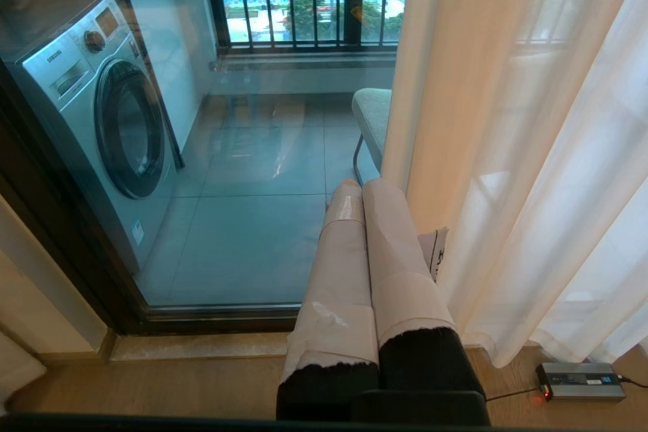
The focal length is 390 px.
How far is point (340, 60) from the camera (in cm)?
68.8
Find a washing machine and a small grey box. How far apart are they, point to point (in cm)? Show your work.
Washing machine: at (96, 126), depth ≈ 79.1 cm
Small grey box: at (582, 380), depth ≈ 118.3 cm
Gap in the image plane ≈ 142.4 cm
Depth gap = 118.3 − 79.1 = 39.2 cm
Straight-line distance = √(gap in the image plane² + depth gap²) = √(142.4² + 39.2²) = 147.7 cm
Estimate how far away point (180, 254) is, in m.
1.091
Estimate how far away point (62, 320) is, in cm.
107.6
